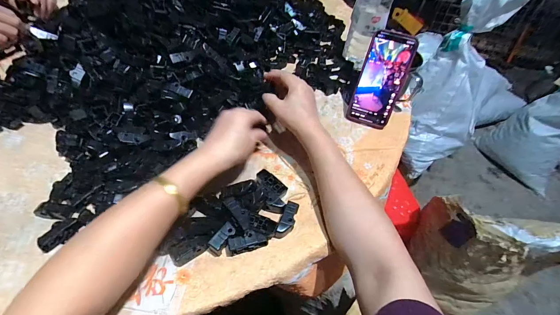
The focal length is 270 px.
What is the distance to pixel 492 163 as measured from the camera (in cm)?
118.6

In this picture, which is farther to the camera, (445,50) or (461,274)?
(445,50)

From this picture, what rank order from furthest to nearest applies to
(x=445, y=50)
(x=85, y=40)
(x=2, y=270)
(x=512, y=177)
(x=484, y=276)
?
(x=512, y=177)
(x=445, y=50)
(x=484, y=276)
(x=85, y=40)
(x=2, y=270)

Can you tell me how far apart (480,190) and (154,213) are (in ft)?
4.488

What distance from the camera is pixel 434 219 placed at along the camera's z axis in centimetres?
63.4

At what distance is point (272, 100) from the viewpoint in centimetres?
40.0

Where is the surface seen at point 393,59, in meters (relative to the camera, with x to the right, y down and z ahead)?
(0.193, -0.166, 0.449)

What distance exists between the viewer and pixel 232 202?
1.107ft

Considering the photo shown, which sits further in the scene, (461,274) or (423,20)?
(423,20)

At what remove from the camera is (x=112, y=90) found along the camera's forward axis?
0.431 m

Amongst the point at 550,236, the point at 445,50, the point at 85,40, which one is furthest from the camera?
the point at 445,50

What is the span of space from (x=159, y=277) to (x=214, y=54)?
381mm

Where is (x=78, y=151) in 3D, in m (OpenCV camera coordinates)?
(-0.294, -0.008, 0.387)

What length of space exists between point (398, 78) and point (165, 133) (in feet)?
1.293

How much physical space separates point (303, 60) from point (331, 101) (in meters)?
0.131

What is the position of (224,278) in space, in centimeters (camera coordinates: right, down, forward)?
(-6.8, 14.7, 32.2)

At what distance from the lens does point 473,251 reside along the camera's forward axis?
563 millimetres

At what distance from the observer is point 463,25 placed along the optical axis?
2.403ft

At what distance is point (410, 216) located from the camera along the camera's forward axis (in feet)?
2.344

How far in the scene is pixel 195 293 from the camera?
30.9 centimetres

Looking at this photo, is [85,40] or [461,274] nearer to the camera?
[85,40]

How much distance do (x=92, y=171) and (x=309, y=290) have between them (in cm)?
36.3

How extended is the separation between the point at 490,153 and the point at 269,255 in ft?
4.181
